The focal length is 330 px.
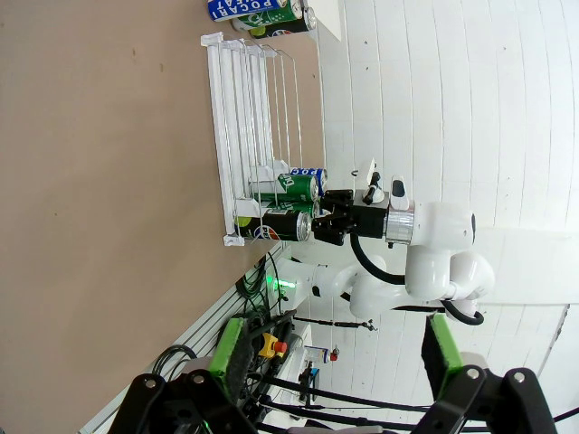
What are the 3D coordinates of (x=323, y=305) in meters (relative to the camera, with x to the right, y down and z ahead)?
(0.261, 0.617, 2.318)

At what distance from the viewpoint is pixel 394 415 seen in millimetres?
2165

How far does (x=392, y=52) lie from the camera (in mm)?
1773

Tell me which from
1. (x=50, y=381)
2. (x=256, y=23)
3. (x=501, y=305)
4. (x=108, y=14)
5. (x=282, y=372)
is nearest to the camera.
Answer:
(x=50, y=381)

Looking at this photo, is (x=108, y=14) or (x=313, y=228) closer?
(x=108, y=14)

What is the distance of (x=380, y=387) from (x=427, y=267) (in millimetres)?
2308

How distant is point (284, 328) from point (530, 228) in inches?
66.58

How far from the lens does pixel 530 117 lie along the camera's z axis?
60.45 inches

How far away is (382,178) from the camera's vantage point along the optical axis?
2.015 m

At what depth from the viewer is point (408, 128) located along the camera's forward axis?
1865 millimetres

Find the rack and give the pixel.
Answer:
[238, 136]

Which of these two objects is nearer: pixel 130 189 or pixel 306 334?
pixel 130 189

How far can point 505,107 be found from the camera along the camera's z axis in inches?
62.30

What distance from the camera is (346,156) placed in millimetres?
2089

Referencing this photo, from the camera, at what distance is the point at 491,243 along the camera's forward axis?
1.831m

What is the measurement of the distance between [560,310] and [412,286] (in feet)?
7.092

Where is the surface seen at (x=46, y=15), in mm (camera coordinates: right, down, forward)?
(-251, -213, 223)

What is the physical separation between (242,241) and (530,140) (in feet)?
6.311
